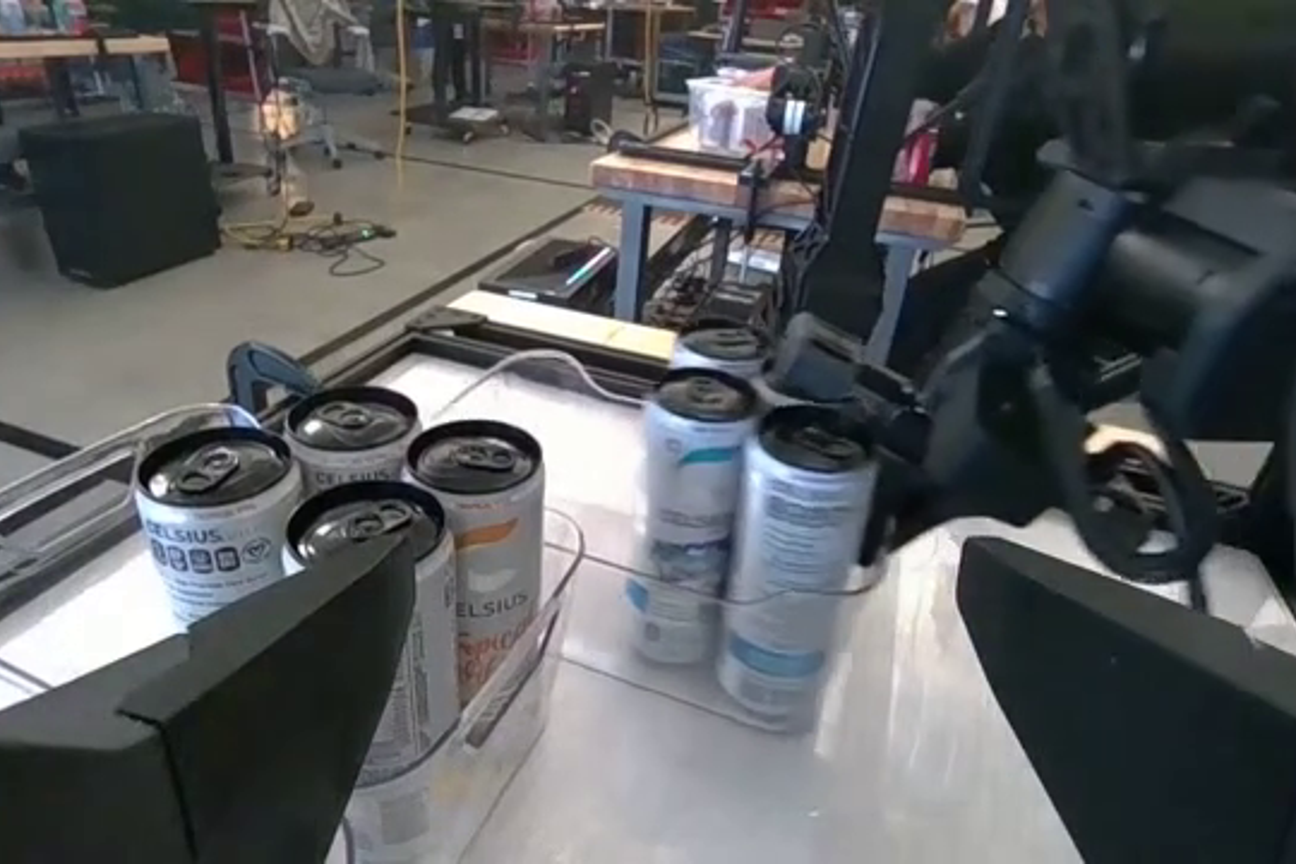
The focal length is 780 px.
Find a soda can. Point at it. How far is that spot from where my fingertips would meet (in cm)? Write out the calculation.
Where the fingertips would meet: pixel (699, 574), depth ≈ 11.0 cm
Soda can: pixel (699, 416), depth ≈ 35.7 cm
Ahead = object depth − fingertip depth = 35.7 − 11.0 = 24.7 cm
Right of the fingertips ≈ 2.3 cm
Down from the fingertips ≈ -2.9 cm
Total distance = √(ahead² + right² + down²) = √(24.7² + 2.3² + (-2.9)²) = 25.0 cm
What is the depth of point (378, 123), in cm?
511.5
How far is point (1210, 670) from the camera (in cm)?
6.7
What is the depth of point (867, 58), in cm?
49.9
